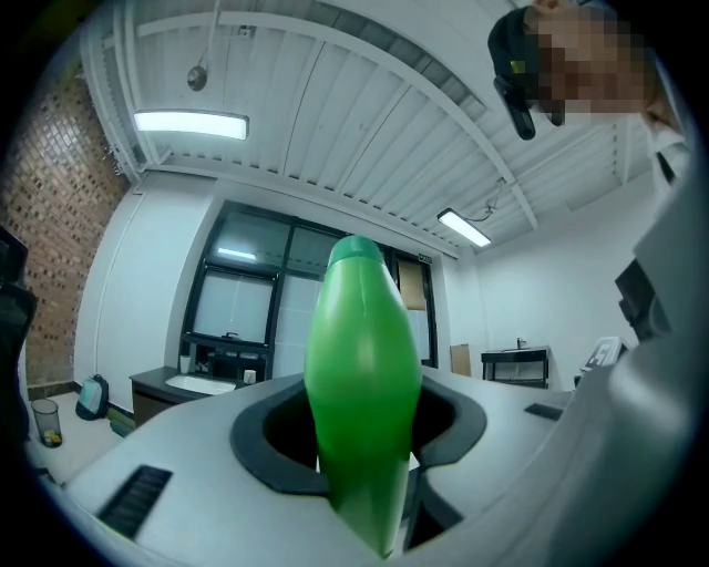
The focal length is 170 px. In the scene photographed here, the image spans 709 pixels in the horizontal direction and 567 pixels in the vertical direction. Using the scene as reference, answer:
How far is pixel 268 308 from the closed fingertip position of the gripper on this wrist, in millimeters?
1847

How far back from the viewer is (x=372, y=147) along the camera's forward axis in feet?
4.718

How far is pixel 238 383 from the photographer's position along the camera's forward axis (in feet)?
2.975

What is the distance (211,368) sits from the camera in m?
0.881

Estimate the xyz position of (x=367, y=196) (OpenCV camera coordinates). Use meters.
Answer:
(0.147, -1.115, 2.088)

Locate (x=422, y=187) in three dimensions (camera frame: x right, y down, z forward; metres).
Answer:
(0.838, -1.171, 1.879)

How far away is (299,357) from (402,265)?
2.131m

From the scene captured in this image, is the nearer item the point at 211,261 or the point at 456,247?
the point at 211,261

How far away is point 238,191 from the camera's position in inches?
63.80

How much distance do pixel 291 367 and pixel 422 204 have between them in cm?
263.8

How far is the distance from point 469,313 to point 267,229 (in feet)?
11.610

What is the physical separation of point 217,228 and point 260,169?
874mm

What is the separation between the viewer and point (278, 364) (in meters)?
1.584

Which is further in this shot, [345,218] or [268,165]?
[345,218]

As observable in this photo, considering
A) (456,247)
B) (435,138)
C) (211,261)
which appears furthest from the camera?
(456,247)

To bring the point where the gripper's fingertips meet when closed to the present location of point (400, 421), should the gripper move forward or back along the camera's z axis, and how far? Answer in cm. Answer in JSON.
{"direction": "back", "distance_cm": 4.6}

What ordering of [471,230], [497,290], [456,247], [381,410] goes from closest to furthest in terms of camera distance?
[381,410], [471,230], [497,290], [456,247]

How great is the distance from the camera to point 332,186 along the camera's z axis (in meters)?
1.937

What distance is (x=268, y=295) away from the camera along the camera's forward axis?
1.713 meters

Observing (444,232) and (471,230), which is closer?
(471,230)

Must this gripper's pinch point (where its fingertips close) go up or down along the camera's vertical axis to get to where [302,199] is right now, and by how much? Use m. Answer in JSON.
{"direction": "up", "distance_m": 1.014}

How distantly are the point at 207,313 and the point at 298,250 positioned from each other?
4.182 ft

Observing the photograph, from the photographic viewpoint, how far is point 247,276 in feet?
5.429

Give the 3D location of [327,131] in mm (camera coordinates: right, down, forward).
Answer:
(-274, -1422, 1271)

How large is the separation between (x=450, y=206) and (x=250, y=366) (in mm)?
3189

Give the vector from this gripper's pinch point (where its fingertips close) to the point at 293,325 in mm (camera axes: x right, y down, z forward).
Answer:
(-712, 448, 1660)

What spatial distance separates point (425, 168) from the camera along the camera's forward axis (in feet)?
5.298
